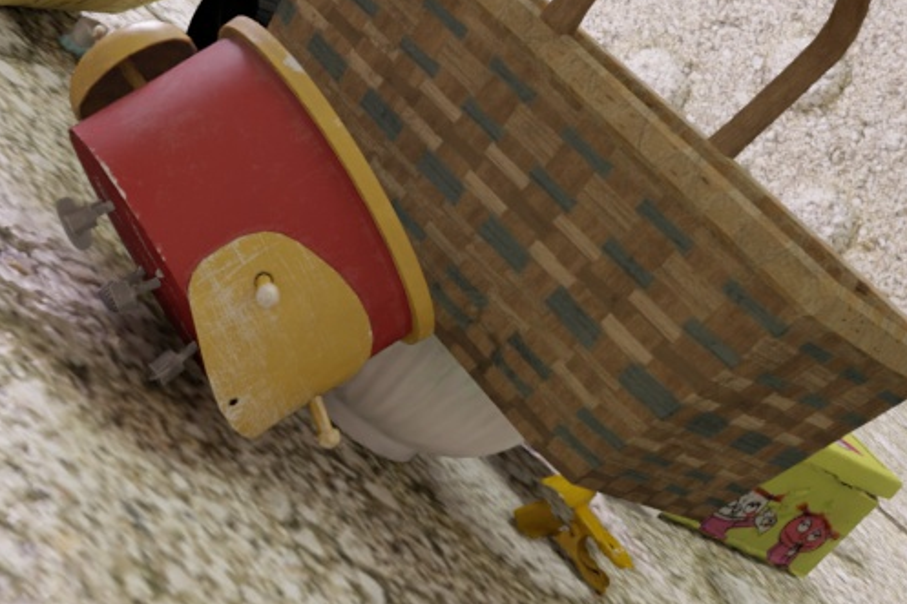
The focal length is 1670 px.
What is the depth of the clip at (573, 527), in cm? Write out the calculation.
Edges: (542, 497), (633, 568)
Real size ≈ 4.6 cm
Size in the image = √((633 - 542)² + (568 - 497)²) = 115 px
Depth = focal length × real size / size in the image = 1670 × 4.6 / 115 = 66.8 cm
